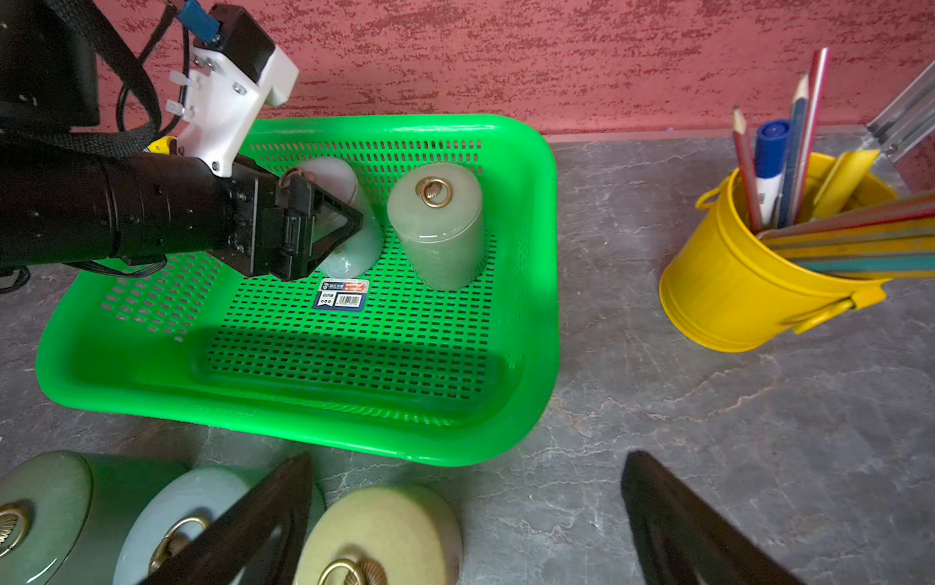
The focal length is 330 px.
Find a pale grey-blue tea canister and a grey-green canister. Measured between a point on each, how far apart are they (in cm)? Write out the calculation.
Pale grey-blue tea canister: at (354, 251), depth ≈ 31.3 cm
Grey-green canister: at (437, 227), depth ≈ 25.3 cm
Gap in the image plane ≈ 8.4 cm
Depth gap = 31.3 - 25.3 = 6.0 cm
Distance = √(gap in the image plane² + depth gap²) = √(8.4² + 6.0²) = 10.3 cm
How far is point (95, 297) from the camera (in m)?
0.263
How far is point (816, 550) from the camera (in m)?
0.214
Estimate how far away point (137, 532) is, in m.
0.184
